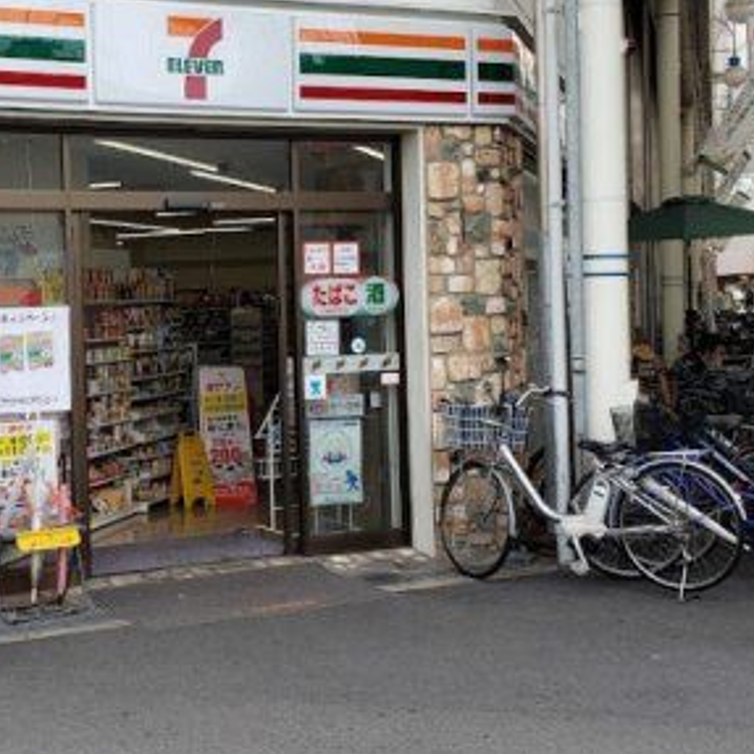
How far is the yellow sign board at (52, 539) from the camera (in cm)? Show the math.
Edges: (14, 543), (81, 536)
Actual span ≈ 37.7 cm
Span in pixels = √((81 − 14)² + (543 − 536)²) = 67 px
Focal length ≈ 1300 px
Depth = focal length × actual span ÷ span in pixels = 1300 × 37.7 ÷ 67 = 731.5 cm
